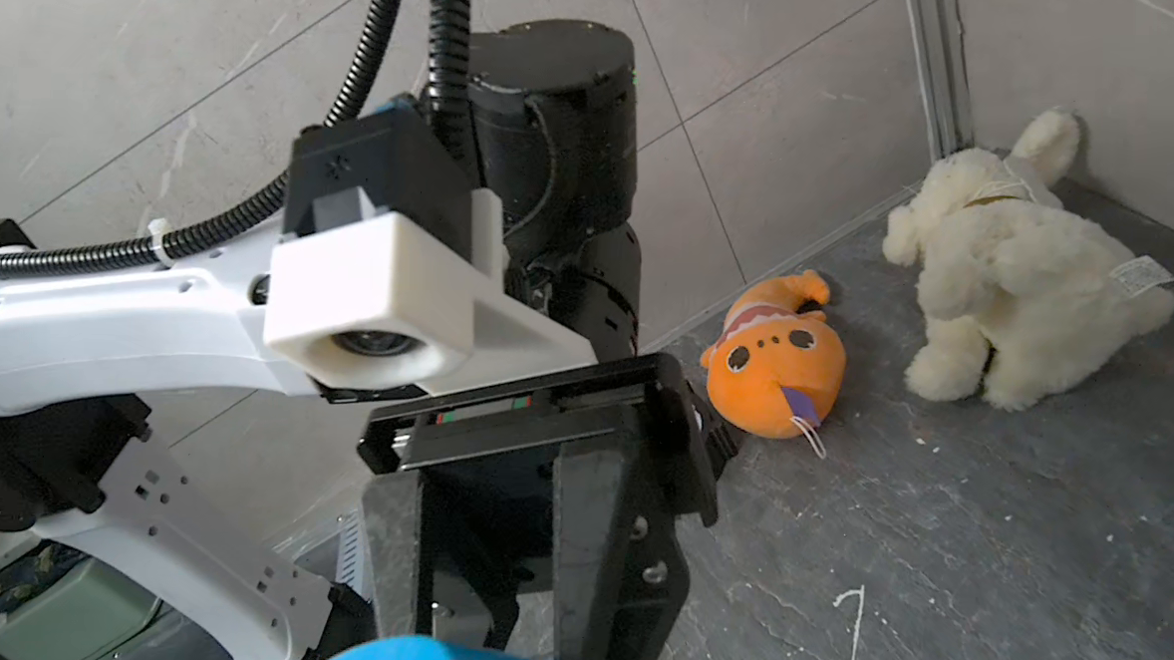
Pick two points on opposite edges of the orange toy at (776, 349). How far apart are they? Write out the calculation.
True span ≈ 10.7 cm
Opposite edges: (724, 327), (841, 377)
Span in pixels = √((841 − 724)² + (377 − 327)²) = 127 px
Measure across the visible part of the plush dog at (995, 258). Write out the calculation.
True span ≈ 20.8 cm
Opposite edges: (937, 162), (1073, 386)
Span in pixels = √((1073 − 937)² + (386 − 162)²) = 262 px
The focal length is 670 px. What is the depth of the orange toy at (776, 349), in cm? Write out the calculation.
Distance from the camera = focal length × true span ÷ span in pixels = 670 × 10.7 ÷ 127 = 56.4 cm
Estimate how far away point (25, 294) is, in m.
0.28
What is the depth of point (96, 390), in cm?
30.2
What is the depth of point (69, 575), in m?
0.83
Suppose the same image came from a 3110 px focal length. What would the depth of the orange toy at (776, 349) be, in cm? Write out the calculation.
Distance from the camera = focal length × true span ÷ span in pixels = 3110 × 10.7 ÷ 127 = 262.0 cm
